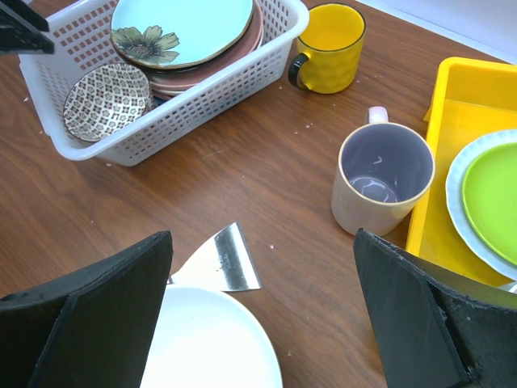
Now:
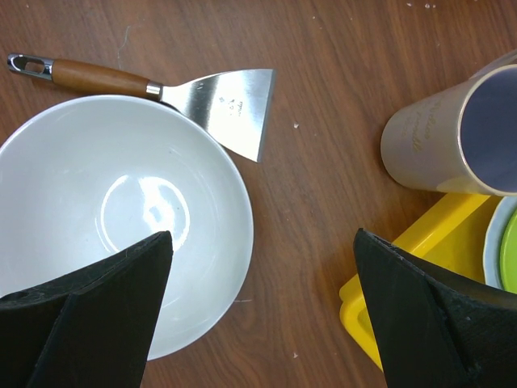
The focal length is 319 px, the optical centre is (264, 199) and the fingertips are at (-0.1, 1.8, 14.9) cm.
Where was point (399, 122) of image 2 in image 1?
[335, 201]
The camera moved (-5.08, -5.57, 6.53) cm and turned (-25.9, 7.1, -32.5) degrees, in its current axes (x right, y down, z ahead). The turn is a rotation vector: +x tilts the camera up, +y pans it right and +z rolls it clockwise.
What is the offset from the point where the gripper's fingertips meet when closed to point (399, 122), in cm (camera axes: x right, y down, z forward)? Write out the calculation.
Match in image 1: (335, 201)
Lens distortion: small
Corrected for the turn = (335, 201) rotated by (25.9, -7.1, 32.5) degrees = (329, 87)
Parallax in x = 329 - 399 = -70 px
Pixels from centre = 329 - 264 = 65 px
Depth = (focal length · move right - pixels from centre · move ahead) / parallax = (319 · (-5.08) - 65 · 6.53) / (-70) = (-1620.52 - 424.45) / (-70) = -2044.97 / (-70) = 29.2 cm
Right of the camera = (x - centre x) · depth / focal length = (399 - 264) · 29.2 / 319 = 12.4 cm
Down from the camera = (y - centre y) · depth / focal length = (122 - 199) · 29.2 / 319 = -7.0 cm
Offset = (right, down, depth) - fingertips = (12.4, -7.0, 29.2) - (-0.1, 1.8, 14.9) = (12.5, -8.8, 14.3) cm
Between the fingers? no
